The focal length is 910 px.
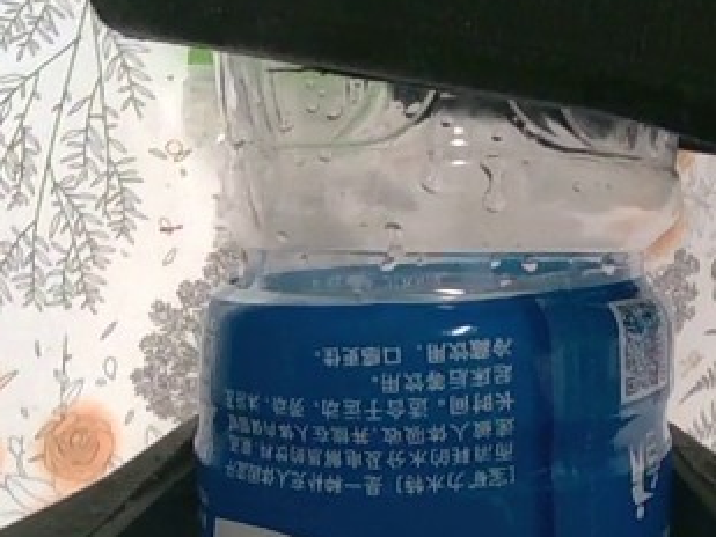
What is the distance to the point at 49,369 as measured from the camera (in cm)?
35.6

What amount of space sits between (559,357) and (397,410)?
18 millimetres

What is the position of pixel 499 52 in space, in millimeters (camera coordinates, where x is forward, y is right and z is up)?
(75, 12, 18)

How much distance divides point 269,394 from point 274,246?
2.3cm

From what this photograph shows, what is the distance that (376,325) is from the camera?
0.306 ft

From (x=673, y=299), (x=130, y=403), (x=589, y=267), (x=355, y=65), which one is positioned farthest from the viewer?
(x=673, y=299)

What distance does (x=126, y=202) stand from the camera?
0.358m

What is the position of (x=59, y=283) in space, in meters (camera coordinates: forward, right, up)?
(0.353, -0.111, -0.006)

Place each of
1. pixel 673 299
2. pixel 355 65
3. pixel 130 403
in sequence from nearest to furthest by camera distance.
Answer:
pixel 355 65 → pixel 130 403 → pixel 673 299

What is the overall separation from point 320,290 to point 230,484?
0.024 metres

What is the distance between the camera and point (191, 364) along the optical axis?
38.0cm

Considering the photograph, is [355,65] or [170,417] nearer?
[355,65]

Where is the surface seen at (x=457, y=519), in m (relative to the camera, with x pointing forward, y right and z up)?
(0.092, 0.010, -0.026)

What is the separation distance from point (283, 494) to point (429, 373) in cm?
2.0

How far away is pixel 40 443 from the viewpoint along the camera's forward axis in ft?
1.178

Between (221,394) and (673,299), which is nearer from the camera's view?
(221,394)

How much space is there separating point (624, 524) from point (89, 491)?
62 mm

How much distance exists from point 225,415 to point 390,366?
0.022 m

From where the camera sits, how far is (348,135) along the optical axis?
108 millimetres

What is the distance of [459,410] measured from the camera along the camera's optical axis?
92 millimetres

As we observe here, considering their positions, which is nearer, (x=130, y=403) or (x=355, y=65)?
(x=355, y=65)

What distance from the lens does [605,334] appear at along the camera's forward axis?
0.099 metres

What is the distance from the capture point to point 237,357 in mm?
101
